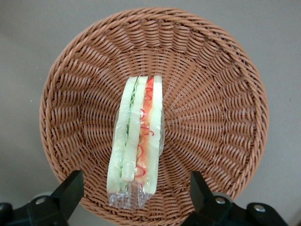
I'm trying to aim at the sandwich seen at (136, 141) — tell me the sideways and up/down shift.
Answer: I'd say 4 mm left and 21 mm up.
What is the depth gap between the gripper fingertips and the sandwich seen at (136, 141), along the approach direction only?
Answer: The sandwich seen at (136, 141) is 29 mm ahead.
